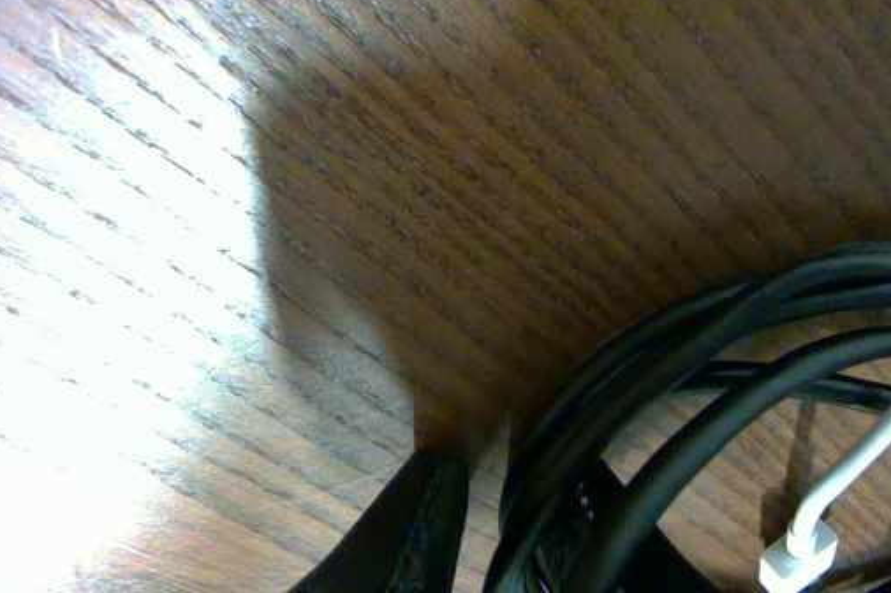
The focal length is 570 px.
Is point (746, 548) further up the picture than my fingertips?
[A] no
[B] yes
A
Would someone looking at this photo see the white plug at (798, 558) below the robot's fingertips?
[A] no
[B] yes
B
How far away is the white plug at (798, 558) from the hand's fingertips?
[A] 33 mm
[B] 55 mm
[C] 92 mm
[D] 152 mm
B
